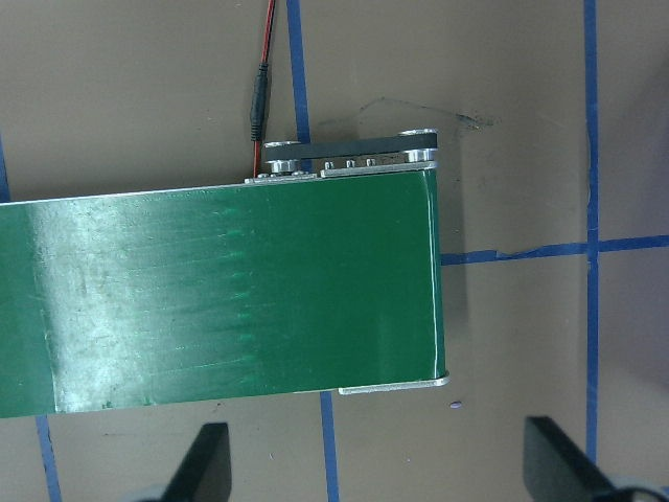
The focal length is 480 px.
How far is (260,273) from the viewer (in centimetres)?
34.2

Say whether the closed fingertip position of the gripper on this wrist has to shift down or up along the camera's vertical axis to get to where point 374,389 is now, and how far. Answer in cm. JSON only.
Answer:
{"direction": "down", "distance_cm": 4.4}

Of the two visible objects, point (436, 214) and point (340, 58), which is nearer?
point (436, 214)

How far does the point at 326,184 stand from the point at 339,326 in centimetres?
10.2

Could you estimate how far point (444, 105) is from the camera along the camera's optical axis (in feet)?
1.293

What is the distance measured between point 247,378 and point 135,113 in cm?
22.4

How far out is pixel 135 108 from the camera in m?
0.381

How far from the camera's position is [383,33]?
384 mm

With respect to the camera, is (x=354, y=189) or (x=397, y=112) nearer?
(x=354, y=189)

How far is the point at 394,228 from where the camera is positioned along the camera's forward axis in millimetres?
341

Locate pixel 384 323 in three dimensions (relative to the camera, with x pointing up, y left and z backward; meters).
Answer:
(-0.055, -0.031, -0.350)

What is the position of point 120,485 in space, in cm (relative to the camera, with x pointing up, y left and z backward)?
(-21.0, 19.4, -42.5)

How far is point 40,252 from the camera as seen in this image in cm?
33.2

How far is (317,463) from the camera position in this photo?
43.2 cm

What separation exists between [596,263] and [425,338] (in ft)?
0.597

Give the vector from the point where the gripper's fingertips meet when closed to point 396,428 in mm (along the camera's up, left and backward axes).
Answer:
(-101, -39, -272)

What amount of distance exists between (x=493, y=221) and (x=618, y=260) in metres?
0.118

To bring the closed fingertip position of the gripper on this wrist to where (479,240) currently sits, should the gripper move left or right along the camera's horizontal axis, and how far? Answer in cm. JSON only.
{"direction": "right", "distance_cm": 10.7}

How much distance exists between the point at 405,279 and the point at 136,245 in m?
0.190

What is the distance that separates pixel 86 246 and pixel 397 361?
234 millimetres

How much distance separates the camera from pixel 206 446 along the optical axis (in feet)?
0.418

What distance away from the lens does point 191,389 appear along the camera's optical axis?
0.348 meters

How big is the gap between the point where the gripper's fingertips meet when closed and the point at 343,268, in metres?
0.190

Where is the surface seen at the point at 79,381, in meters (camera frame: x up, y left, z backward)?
(-0.095, 0.186, -0.344)

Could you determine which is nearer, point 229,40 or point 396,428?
point 229,40
